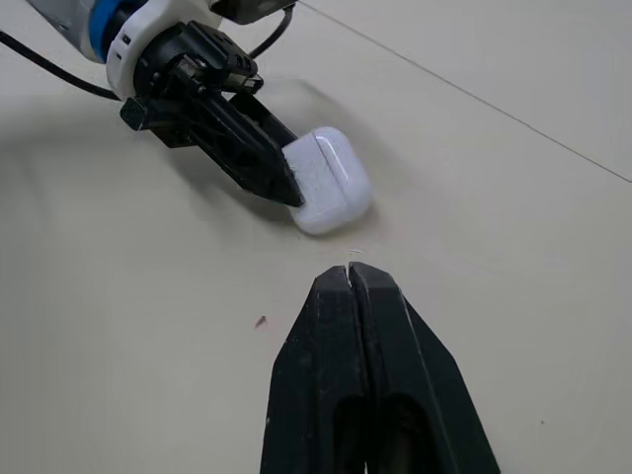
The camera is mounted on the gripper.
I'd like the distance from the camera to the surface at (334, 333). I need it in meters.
Its depth is about 0.067 m.
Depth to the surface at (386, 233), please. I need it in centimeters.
21.1 cm, roughly.
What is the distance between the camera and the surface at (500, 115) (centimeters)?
Roughly 27.3 cm.
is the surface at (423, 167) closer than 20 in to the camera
yes
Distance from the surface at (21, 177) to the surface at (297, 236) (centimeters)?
Approximately 19.7 cm.
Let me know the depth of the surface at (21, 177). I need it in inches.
Roughly 10.0 in from the viewpoint.
